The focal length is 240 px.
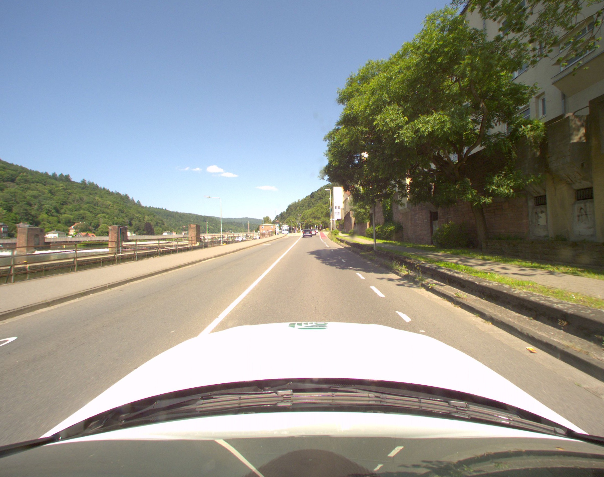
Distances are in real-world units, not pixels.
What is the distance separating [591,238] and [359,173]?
762cm

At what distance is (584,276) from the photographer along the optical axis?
519 cm

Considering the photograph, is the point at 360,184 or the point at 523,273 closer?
the point at 523,273

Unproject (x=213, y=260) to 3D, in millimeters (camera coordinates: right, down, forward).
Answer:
(-5252, 1273, 14569)

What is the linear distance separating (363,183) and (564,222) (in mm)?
8199

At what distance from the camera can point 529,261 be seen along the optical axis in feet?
23.1

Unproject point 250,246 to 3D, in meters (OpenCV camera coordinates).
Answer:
(-5.25, 0.80, 24.97)

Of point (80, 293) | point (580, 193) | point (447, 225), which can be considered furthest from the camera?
point (447, 225)

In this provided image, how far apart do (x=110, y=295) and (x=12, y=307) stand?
172 cm

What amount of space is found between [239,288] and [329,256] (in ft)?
24.9

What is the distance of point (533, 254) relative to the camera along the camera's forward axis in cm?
824

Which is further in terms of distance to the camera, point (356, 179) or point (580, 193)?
point (356, 179)

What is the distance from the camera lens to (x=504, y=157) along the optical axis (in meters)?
9.89

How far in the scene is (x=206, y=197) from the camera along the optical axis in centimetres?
2654

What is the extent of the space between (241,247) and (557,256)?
20565 mm

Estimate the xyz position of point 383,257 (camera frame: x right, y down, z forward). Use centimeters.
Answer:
(381, 85, 1139)

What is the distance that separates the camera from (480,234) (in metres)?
11.0

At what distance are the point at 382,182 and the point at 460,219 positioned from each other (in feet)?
17.0

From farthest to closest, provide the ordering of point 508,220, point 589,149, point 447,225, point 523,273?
point 447,225
point 508,220
point 589,149
point 523,273

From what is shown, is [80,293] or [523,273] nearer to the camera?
[523,273]

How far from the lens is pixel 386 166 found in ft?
25.2

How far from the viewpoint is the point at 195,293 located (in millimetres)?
6381

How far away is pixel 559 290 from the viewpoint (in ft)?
14.1
